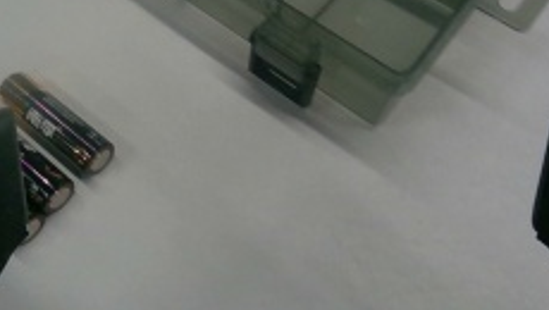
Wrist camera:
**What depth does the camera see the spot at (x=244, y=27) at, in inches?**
7.5 in.

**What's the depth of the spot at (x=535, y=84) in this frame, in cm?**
20.2 cm.

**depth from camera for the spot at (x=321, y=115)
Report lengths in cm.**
19.5 cm.

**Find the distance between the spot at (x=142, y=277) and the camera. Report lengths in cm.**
17.3 cm.

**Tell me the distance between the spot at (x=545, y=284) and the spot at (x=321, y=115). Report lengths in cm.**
9.0 cm.

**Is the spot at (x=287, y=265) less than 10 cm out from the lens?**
No.

